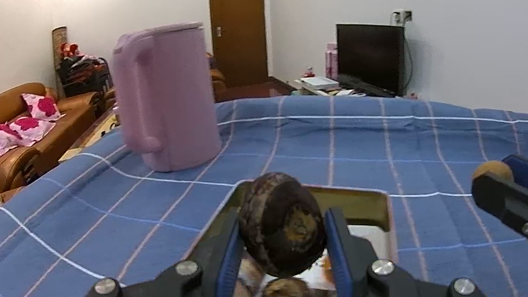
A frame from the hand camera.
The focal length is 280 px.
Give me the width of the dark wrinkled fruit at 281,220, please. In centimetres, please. 3.3
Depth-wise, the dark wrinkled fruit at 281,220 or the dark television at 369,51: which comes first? dark wrinkled fruit
